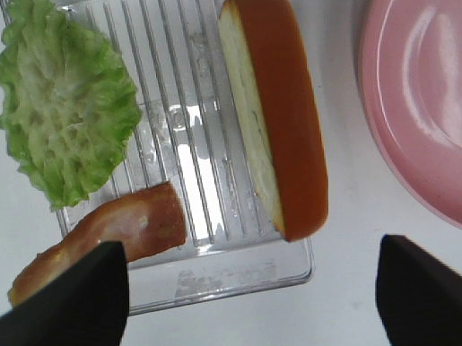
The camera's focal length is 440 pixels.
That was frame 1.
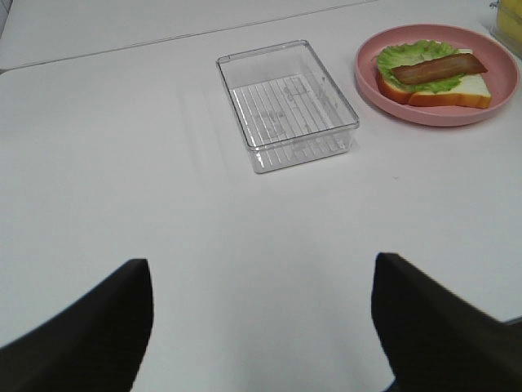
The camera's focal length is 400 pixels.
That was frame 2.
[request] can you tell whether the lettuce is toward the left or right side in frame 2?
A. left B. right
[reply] B. right
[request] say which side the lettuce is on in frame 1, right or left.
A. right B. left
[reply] B. left
